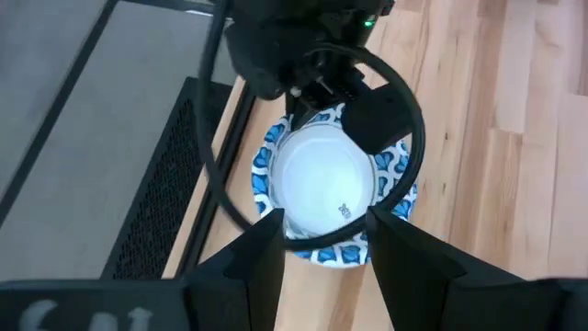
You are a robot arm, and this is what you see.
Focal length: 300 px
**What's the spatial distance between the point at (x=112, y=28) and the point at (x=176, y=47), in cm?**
45.4 cm

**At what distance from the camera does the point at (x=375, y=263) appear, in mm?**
95 mm

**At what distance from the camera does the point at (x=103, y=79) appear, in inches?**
64.4 in

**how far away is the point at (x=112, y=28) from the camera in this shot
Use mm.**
1740 mm

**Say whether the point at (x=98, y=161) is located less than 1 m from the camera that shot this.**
no

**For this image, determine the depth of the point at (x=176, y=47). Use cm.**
165.0 cm

